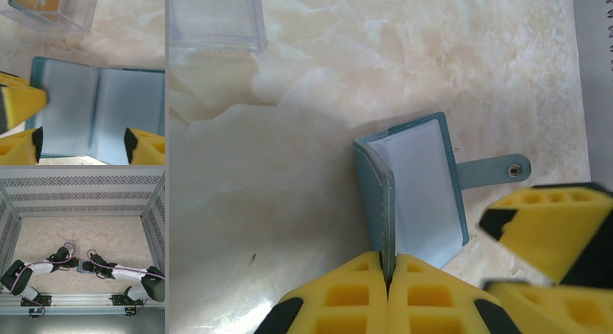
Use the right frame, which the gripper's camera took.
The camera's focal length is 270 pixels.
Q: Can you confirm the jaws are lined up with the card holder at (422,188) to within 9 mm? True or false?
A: False
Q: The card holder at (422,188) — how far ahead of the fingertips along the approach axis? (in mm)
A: Approximately 72 mm
